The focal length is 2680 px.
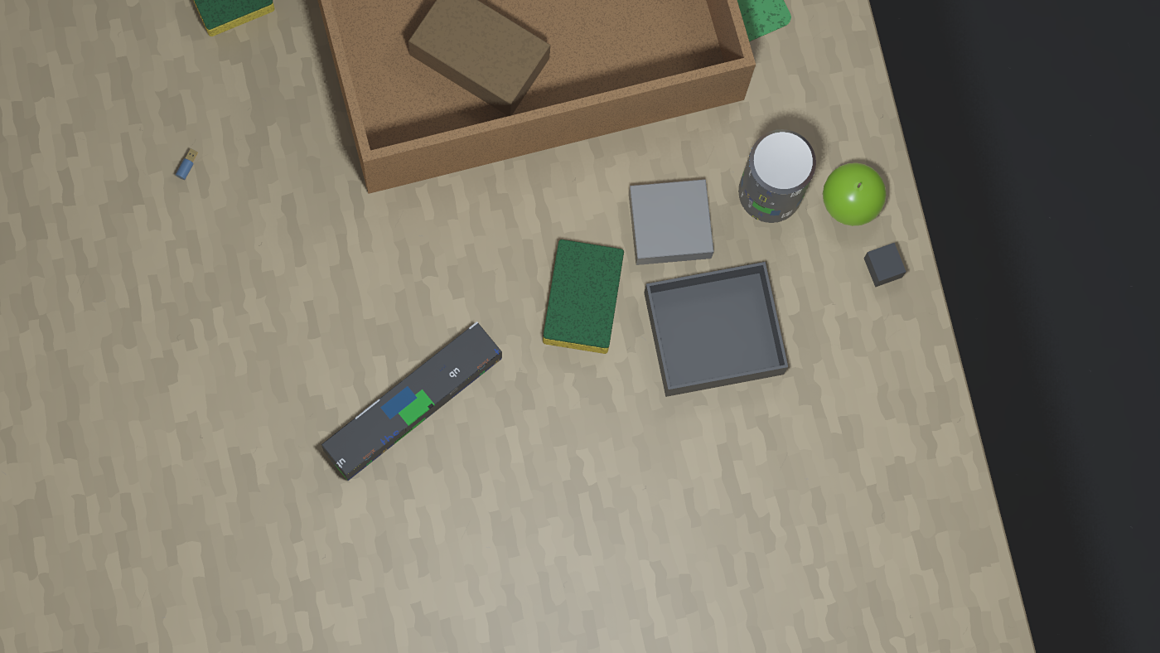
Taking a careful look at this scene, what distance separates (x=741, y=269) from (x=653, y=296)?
95 millimetres

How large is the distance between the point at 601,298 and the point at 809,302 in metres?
0.217

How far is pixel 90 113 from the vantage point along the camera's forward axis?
9.008 ft

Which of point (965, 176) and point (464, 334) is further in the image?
point (965, 176)

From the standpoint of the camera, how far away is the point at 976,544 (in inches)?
105.68

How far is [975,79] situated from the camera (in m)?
3.469

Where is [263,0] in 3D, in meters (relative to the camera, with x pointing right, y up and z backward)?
(-0.325, 0.334, -2.748)

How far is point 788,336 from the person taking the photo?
8.933 ft

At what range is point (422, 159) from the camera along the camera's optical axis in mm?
2669

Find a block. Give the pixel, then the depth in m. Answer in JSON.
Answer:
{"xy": [884, 264], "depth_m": 2.715}

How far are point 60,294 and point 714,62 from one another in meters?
0.710

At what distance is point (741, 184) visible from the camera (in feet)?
8.921

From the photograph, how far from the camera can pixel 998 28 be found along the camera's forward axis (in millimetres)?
3485

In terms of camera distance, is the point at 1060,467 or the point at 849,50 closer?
the point at 849,50

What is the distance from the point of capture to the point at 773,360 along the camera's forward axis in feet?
8.902

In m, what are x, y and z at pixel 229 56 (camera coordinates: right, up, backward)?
(-0.361, 0.278, -2.764)

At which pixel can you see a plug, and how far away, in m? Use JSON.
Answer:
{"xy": [186, 165], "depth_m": 2.726}

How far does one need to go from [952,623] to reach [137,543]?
2.663ft
